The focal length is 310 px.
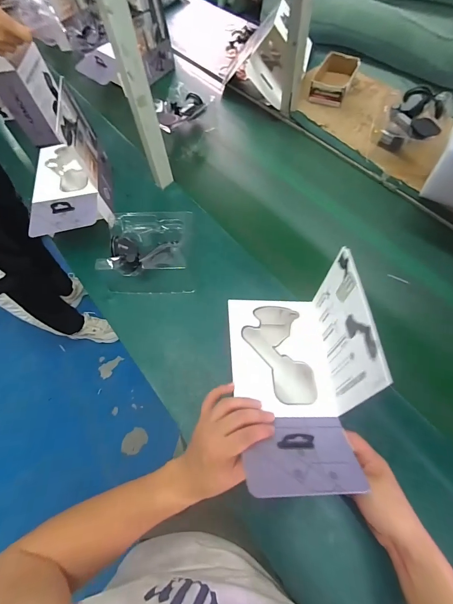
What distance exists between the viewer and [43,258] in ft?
3.570

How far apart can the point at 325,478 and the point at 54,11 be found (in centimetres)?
171.3

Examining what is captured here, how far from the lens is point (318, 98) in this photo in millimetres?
957

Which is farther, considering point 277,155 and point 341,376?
point 277,155

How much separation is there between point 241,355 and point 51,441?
44.64 inches

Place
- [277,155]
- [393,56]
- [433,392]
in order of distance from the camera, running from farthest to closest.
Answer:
[393,56] > [277,155] > [433,392]

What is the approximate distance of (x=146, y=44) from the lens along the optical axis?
99.4 centimetres

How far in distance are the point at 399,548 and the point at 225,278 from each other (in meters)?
0.513

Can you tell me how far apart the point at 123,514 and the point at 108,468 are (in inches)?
36.00

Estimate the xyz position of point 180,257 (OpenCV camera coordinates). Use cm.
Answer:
(-10.3, -10.0, 68.3)

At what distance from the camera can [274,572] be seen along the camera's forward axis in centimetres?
44.4

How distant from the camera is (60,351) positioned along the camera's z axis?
55.29 inches

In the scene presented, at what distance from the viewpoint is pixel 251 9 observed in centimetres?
209.5

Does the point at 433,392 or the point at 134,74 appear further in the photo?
the point at 433,392

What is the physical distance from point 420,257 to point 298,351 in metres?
0.471

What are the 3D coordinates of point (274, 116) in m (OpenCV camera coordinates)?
(0.154, -0.588, 0.973)

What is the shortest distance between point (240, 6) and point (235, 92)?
62.84 inches

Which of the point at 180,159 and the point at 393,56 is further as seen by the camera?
the point at 393,56

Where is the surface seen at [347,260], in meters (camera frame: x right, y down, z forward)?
(0.161, -0.055, 0.409)

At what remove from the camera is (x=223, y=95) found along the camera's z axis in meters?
1.076

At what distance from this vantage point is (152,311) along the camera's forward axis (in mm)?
641

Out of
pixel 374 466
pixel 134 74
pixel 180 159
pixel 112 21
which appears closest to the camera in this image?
pixel 374 466

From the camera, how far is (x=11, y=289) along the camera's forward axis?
97.3 cm
